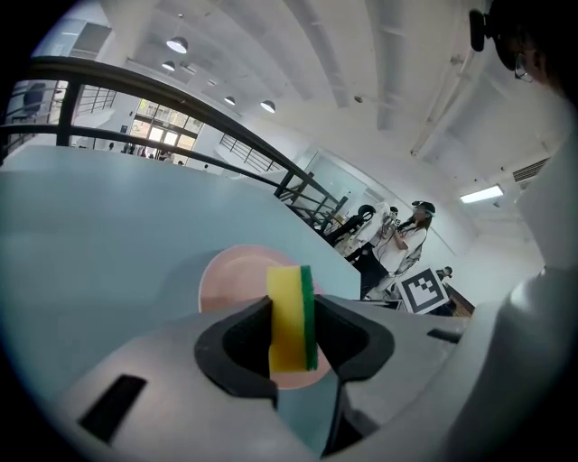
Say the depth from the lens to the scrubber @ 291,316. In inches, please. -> About 3.7 in from the camera.
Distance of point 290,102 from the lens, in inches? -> The camera is 164.1 in from point 290,102.
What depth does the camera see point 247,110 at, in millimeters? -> Depth: 5039 mm.
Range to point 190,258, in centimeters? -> It's 20.2 cm away.
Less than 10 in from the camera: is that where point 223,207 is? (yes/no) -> no
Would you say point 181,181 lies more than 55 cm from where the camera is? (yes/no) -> no
